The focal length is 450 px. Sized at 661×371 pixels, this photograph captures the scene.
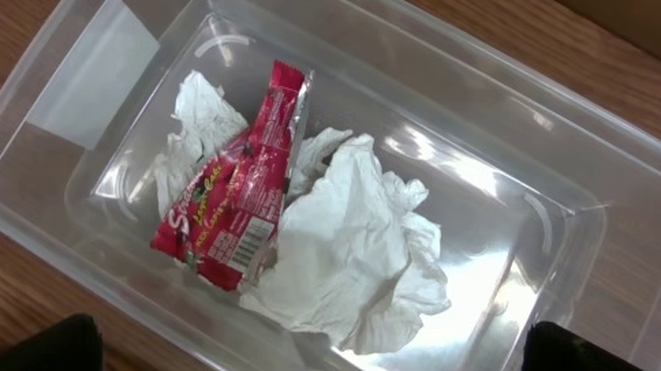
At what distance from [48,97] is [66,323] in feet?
0.581

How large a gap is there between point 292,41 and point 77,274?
19.6 cm

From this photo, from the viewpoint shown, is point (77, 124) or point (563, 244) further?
point (563, 244)

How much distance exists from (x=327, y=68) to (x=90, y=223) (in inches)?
7.44

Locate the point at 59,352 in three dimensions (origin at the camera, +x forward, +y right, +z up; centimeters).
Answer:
(7.9, -4.9, -3.1)

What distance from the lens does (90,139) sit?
10.42 inches

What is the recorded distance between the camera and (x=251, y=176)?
0.867 ft

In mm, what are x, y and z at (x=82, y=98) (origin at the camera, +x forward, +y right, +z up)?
(240, -138, 48)

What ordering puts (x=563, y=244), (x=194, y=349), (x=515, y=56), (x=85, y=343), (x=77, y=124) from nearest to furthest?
(x=85, y=343), (x=194, y=349), (x=77, y=124), (x=563, y=244), (x=515, y=56)

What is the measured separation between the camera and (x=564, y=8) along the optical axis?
33.0 cm

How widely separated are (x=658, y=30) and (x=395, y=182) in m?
0.211

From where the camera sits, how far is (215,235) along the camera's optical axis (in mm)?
261

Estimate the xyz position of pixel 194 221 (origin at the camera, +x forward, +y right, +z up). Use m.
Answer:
(0.262, -0.081, -0.022)

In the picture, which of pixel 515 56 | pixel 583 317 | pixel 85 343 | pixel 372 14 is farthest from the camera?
pixel 515 56

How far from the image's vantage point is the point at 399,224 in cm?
26.2

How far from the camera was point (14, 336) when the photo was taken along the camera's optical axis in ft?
0.922

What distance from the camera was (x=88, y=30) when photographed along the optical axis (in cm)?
22.0

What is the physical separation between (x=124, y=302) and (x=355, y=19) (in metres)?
0.177

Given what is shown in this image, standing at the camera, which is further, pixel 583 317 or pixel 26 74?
pixel 583 317

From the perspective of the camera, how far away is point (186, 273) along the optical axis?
287 mm

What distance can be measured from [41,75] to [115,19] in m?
0.050

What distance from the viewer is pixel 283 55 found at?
0.307 metres

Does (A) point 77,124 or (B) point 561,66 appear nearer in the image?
(A) point 77,124
